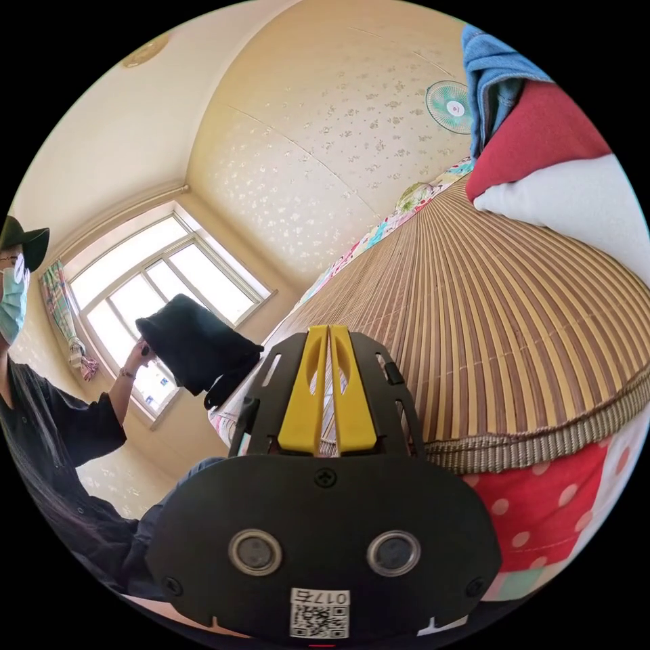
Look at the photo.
depth at the surface at (493, 311)	92 millimetres
lens-to-surface at (424, 293) distance	187 millimetres
3D dist the surface at (493, 311) to the surface at (470, 375)	49 millimetres
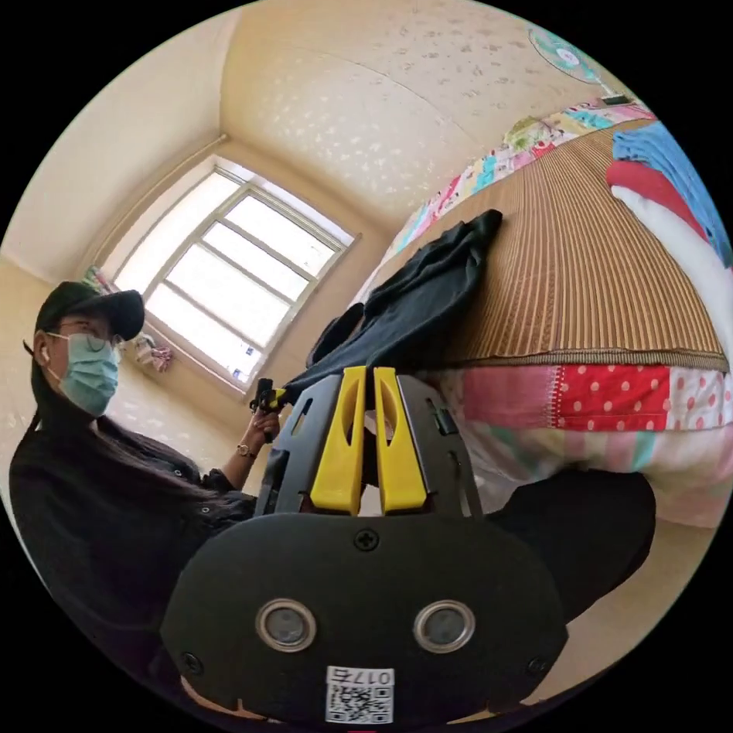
depth at the surface at (276, 363)	1646 millimetres
lens-to-surface at (184, 350) distance	1407 millimetres
3D dist the surface at (199, 233) to the surface at (173, 387)	1488 millimetres
